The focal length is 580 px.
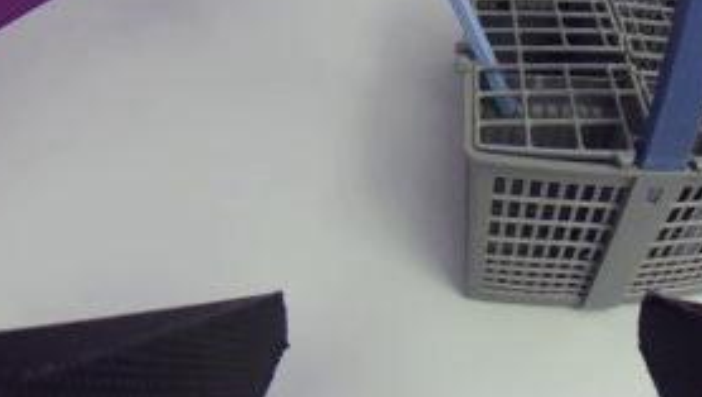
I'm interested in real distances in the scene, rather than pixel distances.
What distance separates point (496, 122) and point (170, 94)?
0.31 meters

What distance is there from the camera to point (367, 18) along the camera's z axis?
0.47 metres

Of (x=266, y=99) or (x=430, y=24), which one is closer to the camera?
(x=266, y=99)

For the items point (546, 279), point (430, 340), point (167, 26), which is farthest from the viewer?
point (167, 26)

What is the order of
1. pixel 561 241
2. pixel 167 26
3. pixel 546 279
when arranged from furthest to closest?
pixel 167 26, pixel 546 279, pixel 561 241

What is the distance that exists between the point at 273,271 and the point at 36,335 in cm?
26.8

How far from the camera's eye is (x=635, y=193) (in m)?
0.20

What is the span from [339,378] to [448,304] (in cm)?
7.0

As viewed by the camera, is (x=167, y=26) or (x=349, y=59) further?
(x=167, y=26)

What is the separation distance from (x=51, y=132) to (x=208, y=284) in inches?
8.78

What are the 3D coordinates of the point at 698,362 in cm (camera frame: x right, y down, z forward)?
(5.1, 2.6, 7.2)

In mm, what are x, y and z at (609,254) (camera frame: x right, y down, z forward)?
(113, 26, 235)

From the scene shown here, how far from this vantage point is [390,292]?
0.31m

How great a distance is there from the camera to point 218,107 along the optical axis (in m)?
0.42

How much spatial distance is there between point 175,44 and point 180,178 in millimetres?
164

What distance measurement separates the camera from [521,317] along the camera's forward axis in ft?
0.95

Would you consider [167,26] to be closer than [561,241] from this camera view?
No

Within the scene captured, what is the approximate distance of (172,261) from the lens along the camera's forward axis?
1.114ft

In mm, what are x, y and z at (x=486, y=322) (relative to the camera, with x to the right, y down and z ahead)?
(69, 66, 291)

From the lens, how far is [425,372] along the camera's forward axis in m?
0.28

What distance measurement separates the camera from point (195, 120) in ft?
1.36

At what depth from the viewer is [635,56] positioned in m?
0.23

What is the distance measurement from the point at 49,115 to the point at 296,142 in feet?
0.78
